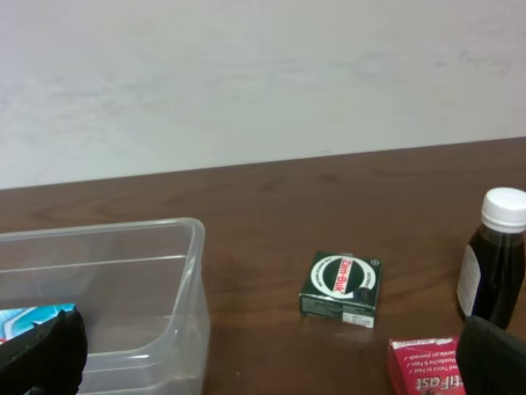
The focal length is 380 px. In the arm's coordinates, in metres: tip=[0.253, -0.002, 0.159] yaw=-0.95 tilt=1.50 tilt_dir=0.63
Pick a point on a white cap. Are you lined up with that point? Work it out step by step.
White cap: at (508, 209)
Going straight down, the gripper lands: below the image
Error right in the image ≈ 0.148 m
Error up in the image ≈ 0.151 m
Image right, in the arm's axes = (cos(yaw), sin(yaw)) = (cos(-0.95), sin(-0.95)) = (0.582, -0.813)
Image up, in the arm's axes = (-sin(yaw), cos(yaw)) = (0.813, 0.582)
Move = error right × image right + error up × image up = 0.148 × (0.582, -0.813) + 0.151 × (0.813, 0.582) = (0.209, -0.032) m
New position = tip + move = (0.253, -0.002) + (0.209, -0.032) = (0.462, -0.034) m
Length of the move = √(0.209² + (-0.032)²) = 0.211 m
Lined up (within 0.02 m)? 0.211 ≥ 0.02, so no
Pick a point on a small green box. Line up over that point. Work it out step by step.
Small green box: at (340, 290)
Going straight down, the gripper lands: below the image
Error right in the image ≈ 0.037 m
Error up in the image ≈ 0.177 m
Image right, in the arm's axes = (cos(yaw), sin(yaw)) = (cos(-0.95), sin(-0.95)) = (0.582, -0.813)
Image up, in the arm's axes = (-sin(yaw), cos(yaw)) = (0.813, 0.582)
Move = error right × image right + error up × image up = 0.037 × (0.582, -0.813) + 0.177 × (0.813, 0.582) = (0.165, 0.073) m
New position = tip + move = (0.253, -0.002) + (0.165, 0.073) = (0.418, 0.071) m
Length of the move = √(0.165² + 0.073²) = 0.180 m
Already lined up (within 0.02 m)? 0.180 ≥ 0.02, so no
